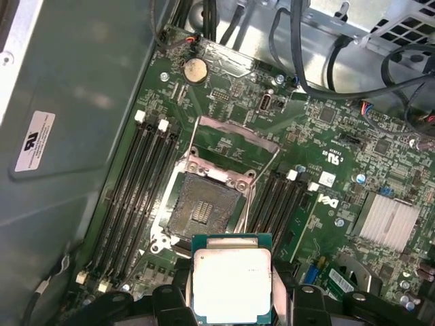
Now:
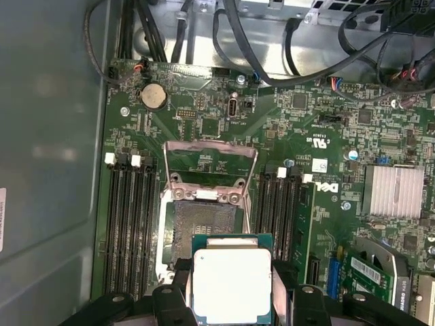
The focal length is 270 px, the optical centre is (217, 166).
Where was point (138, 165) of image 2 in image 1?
[163, 130]
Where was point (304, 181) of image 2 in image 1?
[309, 189]
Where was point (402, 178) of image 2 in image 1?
[398, 212]
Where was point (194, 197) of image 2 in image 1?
[205, 175]
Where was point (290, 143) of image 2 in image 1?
[306, 151]
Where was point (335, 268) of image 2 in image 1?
[313, 275]
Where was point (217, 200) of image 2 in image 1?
[226, 183]
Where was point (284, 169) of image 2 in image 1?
[295, 172]
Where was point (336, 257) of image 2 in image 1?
[316, 265]
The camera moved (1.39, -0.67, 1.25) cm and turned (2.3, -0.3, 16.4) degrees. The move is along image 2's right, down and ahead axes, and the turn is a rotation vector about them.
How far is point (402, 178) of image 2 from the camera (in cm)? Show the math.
In image 1: (398, 212)
Lens distortion: small
Without the rotation = (398, 212) rotated by (-2.3, 0.3, -16.4) degrees = (408, 169)
Disparity in y = 169 - 178 = -9 px, too small to triangulate
Estimated depth ≈ 22.5 cm
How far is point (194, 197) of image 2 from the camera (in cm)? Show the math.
In image 1: (205, 175)
Lens distortion: small
Without the rotation = (205, 175) rotated by (-2.3, 0.3, -16.4) degrees = (211, 189)
Disparity in x = 211 - 194 = 17 px
Pixels from centre = 211 - 217 = -6 px
Depth = (focal length · move right - pixels from centre · move ahead) / disparity = (270 · 1.39 - (-6) · 1.25) / 17 = (375.3 - (-7.5)) / 17 = 382.8 / 17 = 22.5 cm
